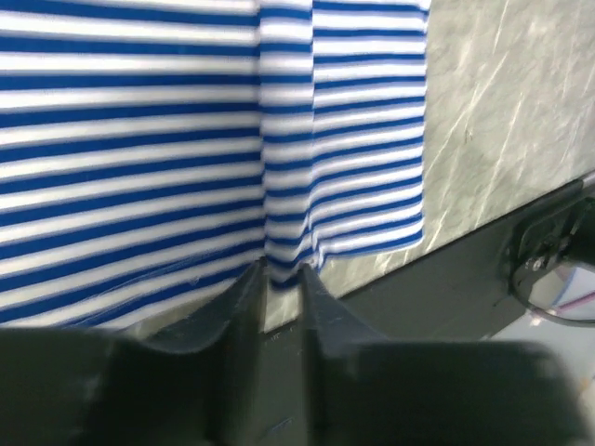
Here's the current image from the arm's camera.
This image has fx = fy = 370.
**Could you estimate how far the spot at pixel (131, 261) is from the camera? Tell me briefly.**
The depth of the spot at pixel (131, 261) is 134 mm.

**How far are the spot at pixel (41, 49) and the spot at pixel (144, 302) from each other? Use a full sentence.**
The distance from the spot at pixel (41, 49) to the spot at pixel (144, 302) is 91 mm.

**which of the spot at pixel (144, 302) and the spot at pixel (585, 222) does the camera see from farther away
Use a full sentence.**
Between the spot at pixel (144, 302) and the spot at pixel (585, 222), the object deeper in the scene is the spot at pixel (585, 222).

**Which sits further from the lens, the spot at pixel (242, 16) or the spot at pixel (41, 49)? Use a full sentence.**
Of the two, the spot at pixel (41, 49) and the spot at pixel (242, 16), the farther is the spot at pixel (242, 16).

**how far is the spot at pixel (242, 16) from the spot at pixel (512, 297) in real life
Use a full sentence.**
distance from the spot at pixel (512, 297) to the spot at pixel (242, 16) is roughly 336 mm

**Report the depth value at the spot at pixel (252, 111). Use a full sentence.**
From the look of it, the spot at pixel (252, 111) is 140 mm from the camera.

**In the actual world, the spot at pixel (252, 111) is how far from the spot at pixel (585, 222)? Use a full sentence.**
Measured in 3D, the distance from the spot at pixel (252, 111) to the spot at pixel (585, 222) is 335 mm.

